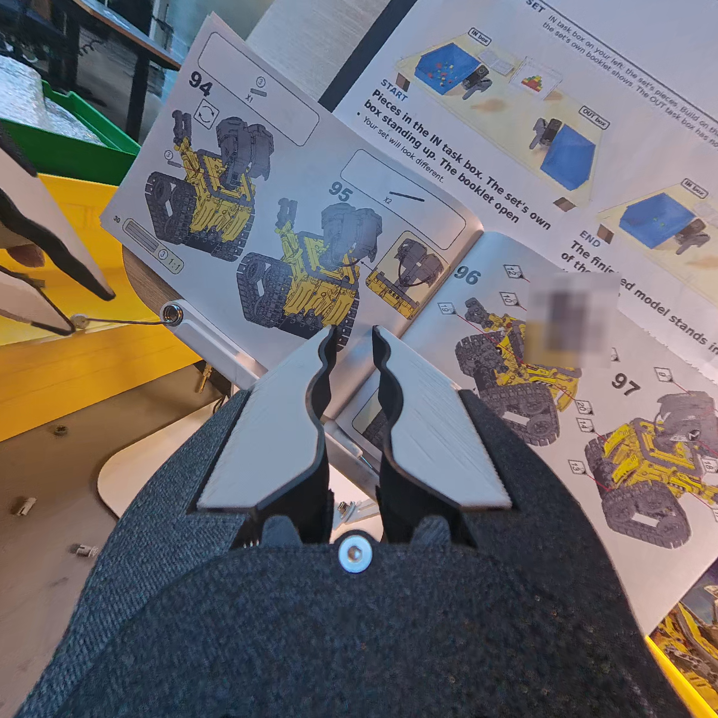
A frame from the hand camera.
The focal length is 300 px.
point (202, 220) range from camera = 6.5in
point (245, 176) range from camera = 6.3in
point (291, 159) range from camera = 6.2in
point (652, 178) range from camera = 5.9in
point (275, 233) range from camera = 6.2in
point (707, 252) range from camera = 5.7in
